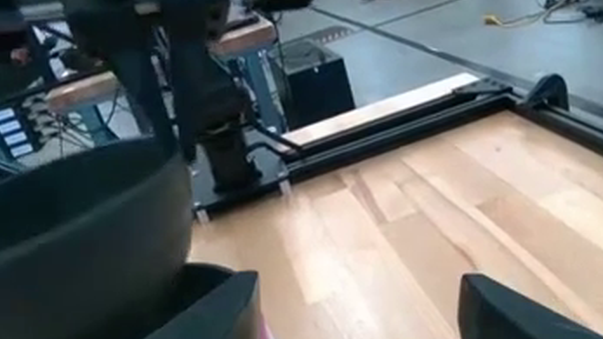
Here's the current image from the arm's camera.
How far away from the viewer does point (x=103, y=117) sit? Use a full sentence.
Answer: Relative to the camera, point (x=103, y=117) sits at a depth of 2110 millimeters.
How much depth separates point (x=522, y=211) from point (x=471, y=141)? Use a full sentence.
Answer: Subtracting the depth of point (x=522, y=211) from that of point (x=471, y=141) gives 167 millimeters.
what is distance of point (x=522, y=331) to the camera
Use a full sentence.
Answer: From the viewpoint of this photo, point (x=522, y=331) is 80 millimeters away.
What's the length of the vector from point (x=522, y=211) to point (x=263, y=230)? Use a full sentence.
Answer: A string stretched from point (x=522, y=211) to point (x=263, y=230) would measure 275 millimeters.
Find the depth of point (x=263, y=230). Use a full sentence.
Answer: Relative to the camera, point (x=263, y=230) sits at a depth of 630 millimeters.
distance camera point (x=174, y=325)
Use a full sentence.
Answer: Relative to the camera, point (x=174, y=325) sits at a depth of 77 millimeters.
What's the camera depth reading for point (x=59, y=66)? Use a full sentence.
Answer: Measured from the camera, point (x=59, y=66) is 2163 millimeters away.
